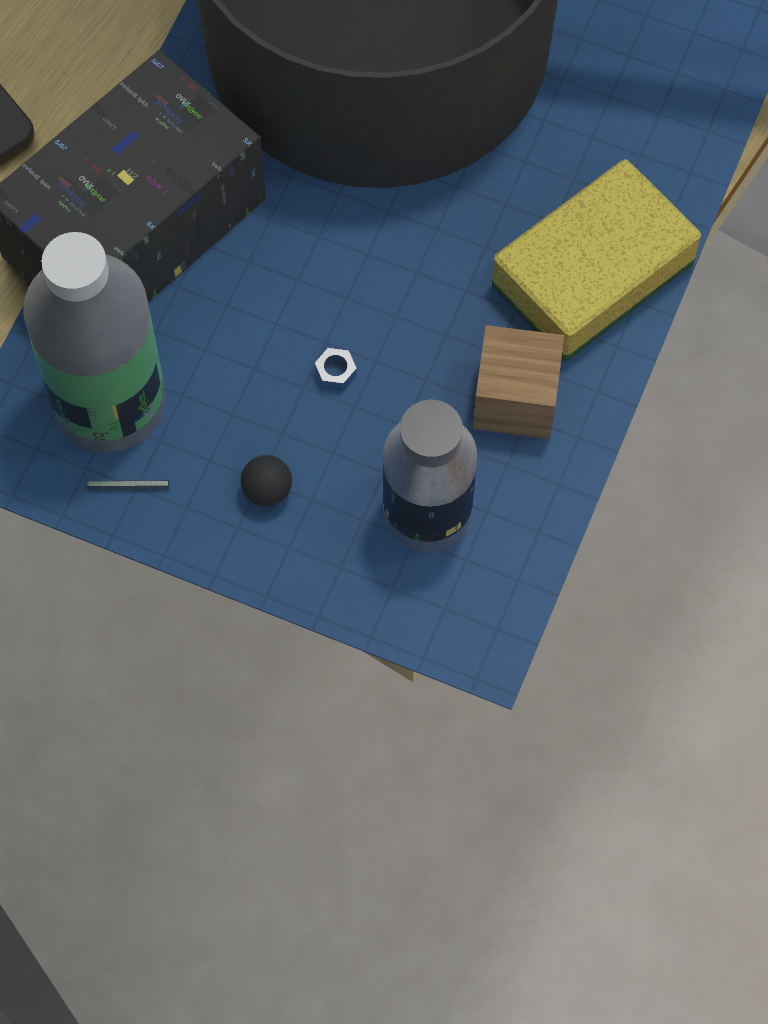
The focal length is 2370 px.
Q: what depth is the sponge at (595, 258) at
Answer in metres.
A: 1.25 m.
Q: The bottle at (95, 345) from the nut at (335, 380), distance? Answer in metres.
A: 0.16 m.
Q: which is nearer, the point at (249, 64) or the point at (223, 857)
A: The point at (249, 64).
